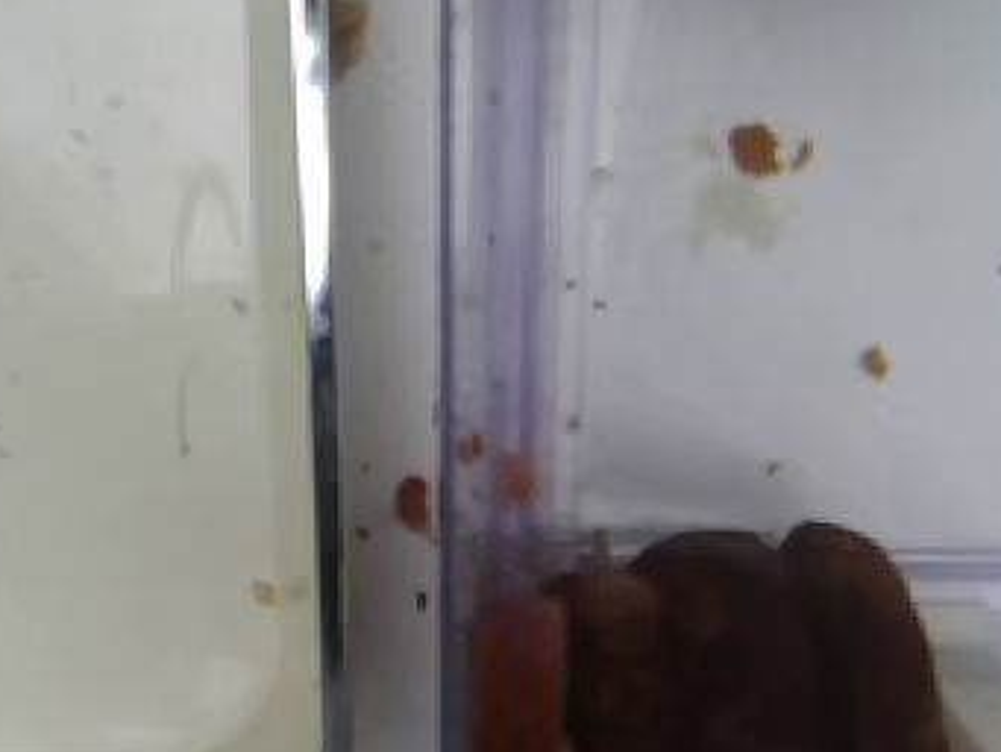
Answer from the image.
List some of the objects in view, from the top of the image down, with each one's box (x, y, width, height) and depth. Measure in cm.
- brown food crumb: [728, 123, 56, 53]; 15.5 cm
- brown food crumb: [499, 452, 38, 53]; 17.0 cm
- brown food crumb: [393, 476, 41, 62]; 17.2 cm

